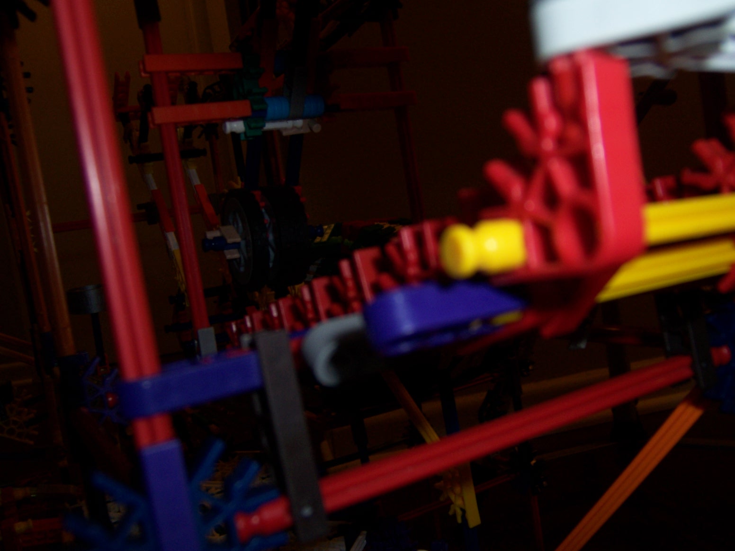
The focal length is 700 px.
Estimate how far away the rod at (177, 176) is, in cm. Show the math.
Edges: (148, 23), (200, 329)
Physical span ≈ 11.5 cm
Span in pixels = √((200 − 148)² + (329 − 23)²) = 310 px
Depth = focal length × physical span / span in pixels = 700 × 11.5 / 310 = 26.0 cm
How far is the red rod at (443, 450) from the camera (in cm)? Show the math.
Edges: (235, 530), (690, 362)
Physical span ≈ 9.8 cm
Span in pixels = √((690 − 235)² + (530 − 362)²) = 485 px
Depth = focal length × physical span / span in pixels = 700 × 9.8 / 485 = 14.1 cm
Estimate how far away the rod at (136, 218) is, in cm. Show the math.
Edges: (53, 228), (200, 207)
Physical span ≈ 9.4 cm
Span in pixels = √((200 − 53)² + (228 − 207)²) = 148 px
Depth = focal length × physical span / span in pixels = 700 × 9.4 / 148 = 44.5 cm
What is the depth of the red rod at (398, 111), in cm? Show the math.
Edges: (385, 17), (420, 221)
Physical span ≈ 8.8 cm
Span in pixels = √((420 − 385)² + (221 − 17)²) = 207 px
Depth = focal length × physical span / span in pixels = 700 × 8.8 / 207 = 29.8 cm
